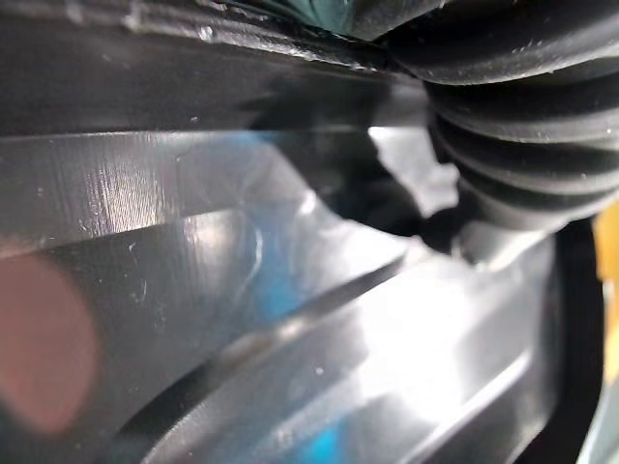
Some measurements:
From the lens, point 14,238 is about 6.3 centimetres away.
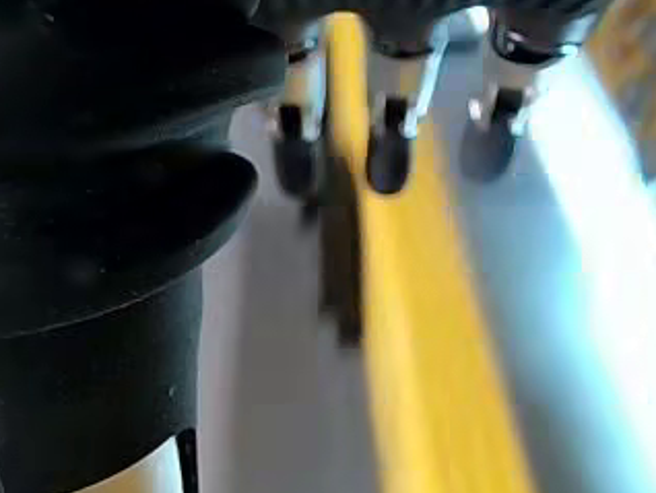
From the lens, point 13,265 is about 6.1 centimetres away.
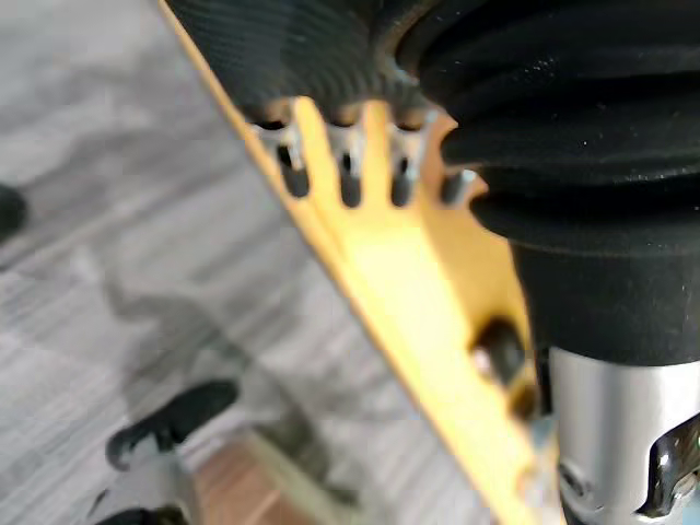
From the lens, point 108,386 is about 50.9 centimetres away.
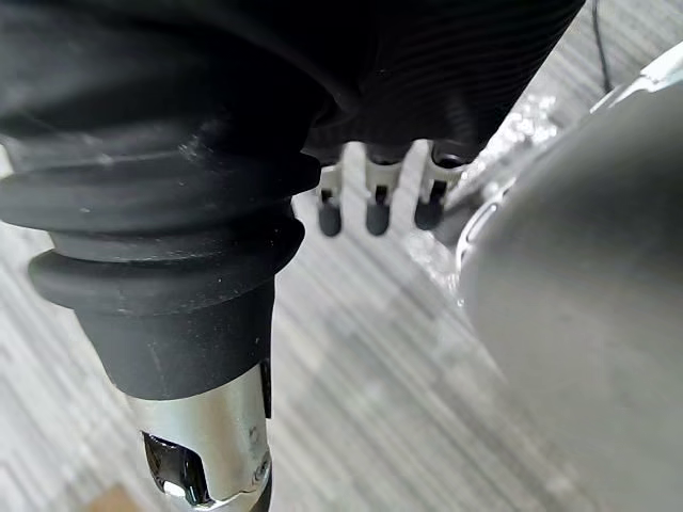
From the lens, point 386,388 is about 63.8 centimetres away.
